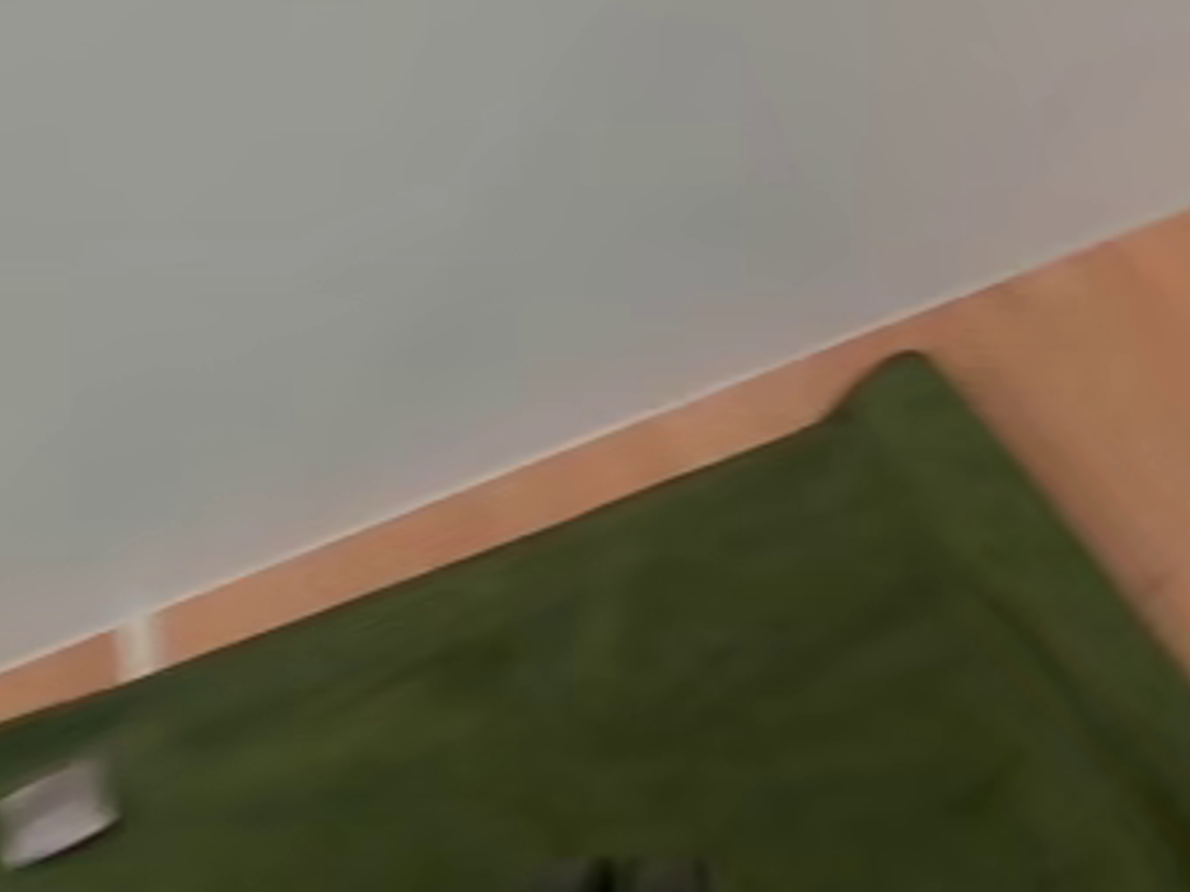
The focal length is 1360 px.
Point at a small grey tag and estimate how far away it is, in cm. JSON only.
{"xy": [54, 813], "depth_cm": 44.5}
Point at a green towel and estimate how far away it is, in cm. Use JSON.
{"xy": [831, 666], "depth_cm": 42.0}
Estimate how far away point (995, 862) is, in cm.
37.1
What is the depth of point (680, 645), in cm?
43.6
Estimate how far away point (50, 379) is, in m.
0.417
